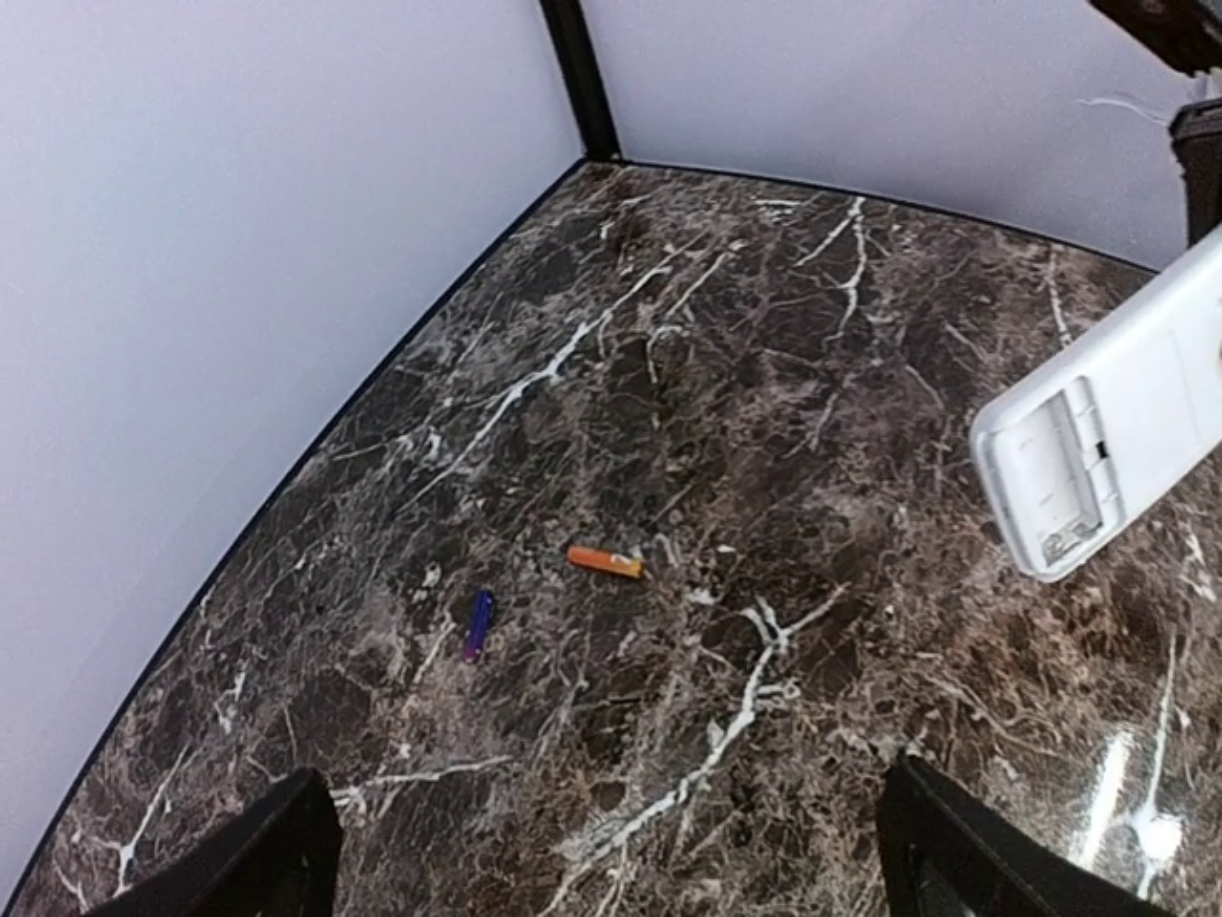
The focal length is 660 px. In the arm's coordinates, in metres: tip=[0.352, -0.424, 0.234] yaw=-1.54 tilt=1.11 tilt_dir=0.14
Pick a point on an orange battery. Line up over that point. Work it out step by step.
Orange battery: pixel (592, 558)
Spot straight below the gripper: (718, 866)
Gap right in the picture ~ -0.055 m
Gap up in the picture ~ 0.169 m
Picture right, in the arm's axes = (cos(yaw), sin(yaw)) = (cos(-1.54), sin(-1.54)) = (0.031, -1.000)
Picture up, in the arm's axes = (-sin(yaw), cos(yaw)) = (1.000, 0.031)
Move = gap right * picture right + gap up * picture up = -0.055 * (0.031, -1.000) + 0.169 * (1.000, 0.031) = (0.167, 0.060) m
Goal = tip + move = (0.352, -0.424) + (0.167, 0.060) = (0.519, -0.364) m
Distance to move = sqrt(0.167**2 + 0.060**2) = 0.177 m
Lined up before the move (within 0.02 m)? 0.177 >= 0.02, so no
